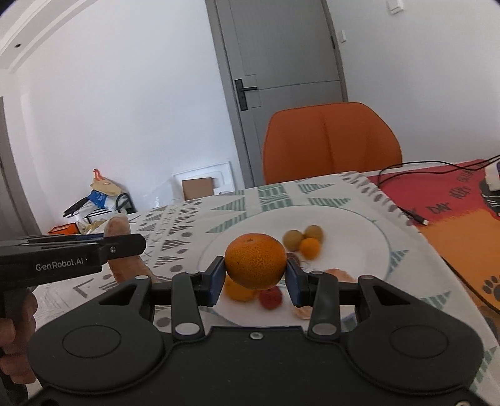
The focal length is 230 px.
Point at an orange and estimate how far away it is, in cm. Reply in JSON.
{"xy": [254, 258], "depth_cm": 12.3}
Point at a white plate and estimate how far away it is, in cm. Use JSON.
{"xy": [355, 247], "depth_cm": 24.5}
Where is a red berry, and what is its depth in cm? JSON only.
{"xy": [271, 298], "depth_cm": 20.3}
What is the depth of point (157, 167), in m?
1.69
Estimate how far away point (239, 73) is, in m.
1.43
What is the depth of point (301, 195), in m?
0.43
